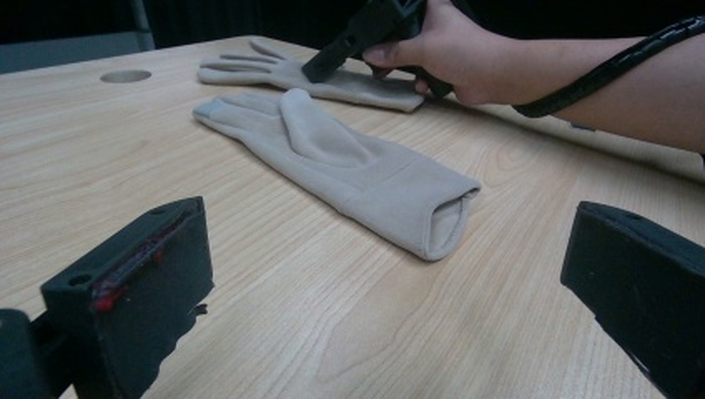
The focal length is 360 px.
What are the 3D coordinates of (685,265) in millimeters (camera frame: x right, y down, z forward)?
(59, 12, 63)

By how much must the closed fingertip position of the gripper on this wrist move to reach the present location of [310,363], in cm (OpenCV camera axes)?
(-2.6, 5.5, 2.3)

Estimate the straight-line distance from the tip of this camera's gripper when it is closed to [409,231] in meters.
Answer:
0.09

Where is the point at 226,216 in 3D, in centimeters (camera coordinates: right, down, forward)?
(-7.2, 1.0, 20.6)

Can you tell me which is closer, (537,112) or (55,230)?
(55,230)

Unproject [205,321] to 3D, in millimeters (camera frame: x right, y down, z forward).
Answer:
(-61, 50, 149)

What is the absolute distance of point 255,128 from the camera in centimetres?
29.3

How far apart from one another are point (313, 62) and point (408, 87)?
10.0 centimetres

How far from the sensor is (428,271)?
0.18 m

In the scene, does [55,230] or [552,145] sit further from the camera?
[552,145]

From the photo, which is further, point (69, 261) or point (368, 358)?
point (69, 261)

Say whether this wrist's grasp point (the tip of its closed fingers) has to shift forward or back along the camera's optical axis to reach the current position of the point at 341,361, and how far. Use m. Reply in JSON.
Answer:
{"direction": "forward", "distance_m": 0.025}

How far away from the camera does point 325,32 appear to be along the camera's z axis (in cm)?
68.9

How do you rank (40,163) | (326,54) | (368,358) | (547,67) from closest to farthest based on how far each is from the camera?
(368,358), (40,163), (547,67), (326,54)

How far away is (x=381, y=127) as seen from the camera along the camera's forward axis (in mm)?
321

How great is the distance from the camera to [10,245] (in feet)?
0.58

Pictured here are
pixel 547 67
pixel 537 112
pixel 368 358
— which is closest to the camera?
pixel 368 358

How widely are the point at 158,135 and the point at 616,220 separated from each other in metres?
0.30

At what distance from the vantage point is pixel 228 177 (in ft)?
0.79

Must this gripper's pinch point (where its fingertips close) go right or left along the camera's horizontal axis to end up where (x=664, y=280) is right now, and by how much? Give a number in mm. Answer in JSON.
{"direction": "right", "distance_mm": 48}

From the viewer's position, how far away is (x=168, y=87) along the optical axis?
0.38 metres

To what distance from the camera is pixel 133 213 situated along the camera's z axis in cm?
20.3

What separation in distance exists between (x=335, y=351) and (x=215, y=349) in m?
0.05

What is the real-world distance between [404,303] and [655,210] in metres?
0.20

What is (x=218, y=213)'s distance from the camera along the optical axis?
209 mm

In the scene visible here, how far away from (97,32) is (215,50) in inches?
26.53

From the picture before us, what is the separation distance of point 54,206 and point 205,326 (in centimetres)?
13.3
